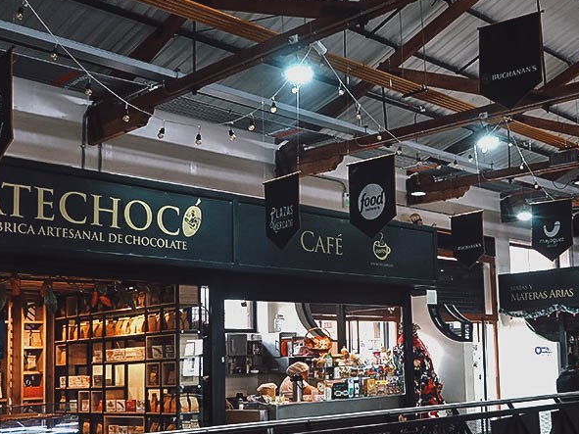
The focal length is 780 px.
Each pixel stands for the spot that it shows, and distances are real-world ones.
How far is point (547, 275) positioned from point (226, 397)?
29.0 feet

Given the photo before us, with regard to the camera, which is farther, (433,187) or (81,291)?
(433,187)

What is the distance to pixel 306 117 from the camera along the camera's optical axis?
9540 millimetres

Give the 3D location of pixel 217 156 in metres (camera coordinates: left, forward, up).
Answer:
(1.05, 11.79, 0.89)

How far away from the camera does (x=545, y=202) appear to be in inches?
479

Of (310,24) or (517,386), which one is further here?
(517,386)

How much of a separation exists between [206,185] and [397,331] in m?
3.55

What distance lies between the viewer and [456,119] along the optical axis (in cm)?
978

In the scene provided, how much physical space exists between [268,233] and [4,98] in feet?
12.2

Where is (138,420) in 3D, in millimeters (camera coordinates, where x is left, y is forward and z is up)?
(1942, 10214, -2650)

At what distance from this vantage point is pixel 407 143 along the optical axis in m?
10.9

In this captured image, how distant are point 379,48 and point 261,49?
3.50 meters

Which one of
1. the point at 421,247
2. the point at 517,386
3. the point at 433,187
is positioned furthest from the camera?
the point at 517,386

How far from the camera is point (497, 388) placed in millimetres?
16771

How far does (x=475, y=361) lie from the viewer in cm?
1624

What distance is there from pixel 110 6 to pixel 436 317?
938 centimetres

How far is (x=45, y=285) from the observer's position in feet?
33.2

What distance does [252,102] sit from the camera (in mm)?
9663

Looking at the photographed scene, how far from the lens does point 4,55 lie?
639 cm

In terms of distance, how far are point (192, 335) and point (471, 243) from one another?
5.15 meters

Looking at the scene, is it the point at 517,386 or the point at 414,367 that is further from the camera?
the point at 517,386

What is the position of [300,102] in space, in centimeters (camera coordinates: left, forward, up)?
(-17, 1127, 162)

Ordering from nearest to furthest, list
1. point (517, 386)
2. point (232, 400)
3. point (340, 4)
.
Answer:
1. point (340, 4)
2. point (232, 400)
3. point (517, 386)
